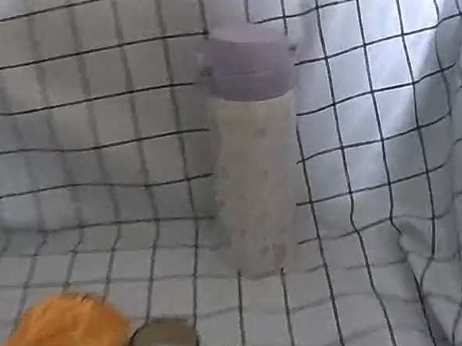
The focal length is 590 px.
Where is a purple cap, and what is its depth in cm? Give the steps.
Pixel: (249, 63)
Opposite edges: (207, 64), (294, 59)
Span in pixels = sqrt((294 - 207)**2 + (64 - 59)**2) = 87 px
True span ~ 5.7 cm
Depth = focal length * true span / span in pixels = 590 * 5.7 / 87 = 38.7 cm
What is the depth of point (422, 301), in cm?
39.5
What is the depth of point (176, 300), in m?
0.431
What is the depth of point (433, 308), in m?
0.365
